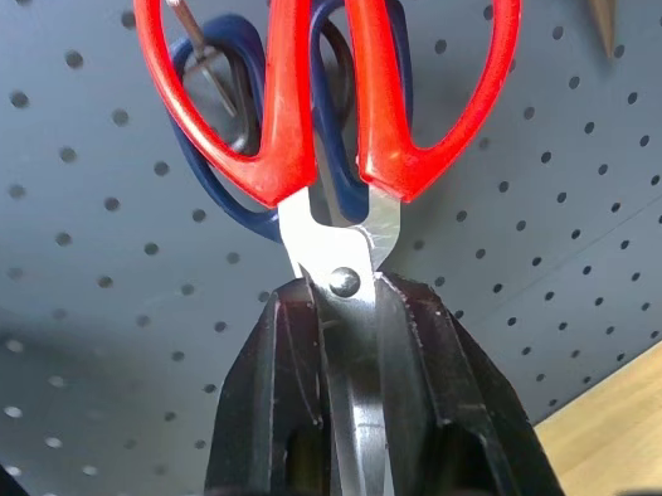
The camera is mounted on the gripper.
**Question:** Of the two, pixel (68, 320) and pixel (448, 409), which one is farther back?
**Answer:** Of pixel (68, 320) and pixel (448, 409), the one sitting further away is pixel (68, 320).

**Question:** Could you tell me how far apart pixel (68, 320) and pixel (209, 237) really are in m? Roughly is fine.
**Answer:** Straight-line distance, pixel (68, 320) to pixel (209, 237): 0.07 meters.

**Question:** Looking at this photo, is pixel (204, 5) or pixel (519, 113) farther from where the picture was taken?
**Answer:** In this photo, of pixel (204, 5) and pixel (519, 113), the more distant one is pixel (519, 113).

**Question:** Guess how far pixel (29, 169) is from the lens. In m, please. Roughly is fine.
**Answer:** The picture puts pixel (29, 169) at a depth of 0.18 meters.

